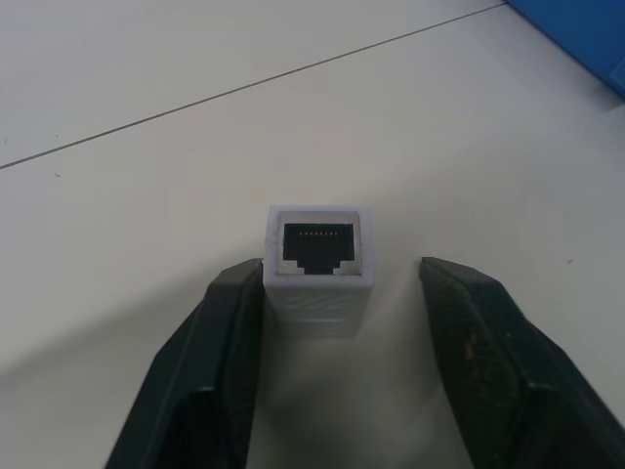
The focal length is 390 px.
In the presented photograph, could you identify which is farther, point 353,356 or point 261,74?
point 261,74

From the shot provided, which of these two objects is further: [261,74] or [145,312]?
[261,74]

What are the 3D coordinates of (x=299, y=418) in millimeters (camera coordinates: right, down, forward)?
(-3, 42, 89)

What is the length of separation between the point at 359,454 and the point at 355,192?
0.071m

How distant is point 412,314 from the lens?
3.92 inches

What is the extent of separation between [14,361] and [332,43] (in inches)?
6.03

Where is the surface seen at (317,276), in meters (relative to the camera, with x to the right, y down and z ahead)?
(0.001, 0.008, 0.076)

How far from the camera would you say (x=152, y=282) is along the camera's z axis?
105 mm

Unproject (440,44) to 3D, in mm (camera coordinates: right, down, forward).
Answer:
(54, -81, 162)

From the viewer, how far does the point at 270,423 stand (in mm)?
88

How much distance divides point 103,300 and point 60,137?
68 mm

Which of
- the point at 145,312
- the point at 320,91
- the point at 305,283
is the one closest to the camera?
the point at 305,283

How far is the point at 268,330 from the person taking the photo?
98mm

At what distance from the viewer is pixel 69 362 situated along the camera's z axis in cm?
9.4

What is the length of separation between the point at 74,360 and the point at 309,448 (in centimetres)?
6.1

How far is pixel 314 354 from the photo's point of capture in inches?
3.79

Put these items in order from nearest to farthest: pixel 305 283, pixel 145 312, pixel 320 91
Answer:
1. pixel 305 283
2. pixel 145 312
3. pixel 320 91

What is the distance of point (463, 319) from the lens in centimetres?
7.6

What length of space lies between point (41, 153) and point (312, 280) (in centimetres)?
11.3

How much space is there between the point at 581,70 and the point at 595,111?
0.025 meters

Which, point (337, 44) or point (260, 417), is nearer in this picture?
point (260, 417)

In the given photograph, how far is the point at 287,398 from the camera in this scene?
0.091 metres

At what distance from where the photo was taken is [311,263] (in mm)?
77
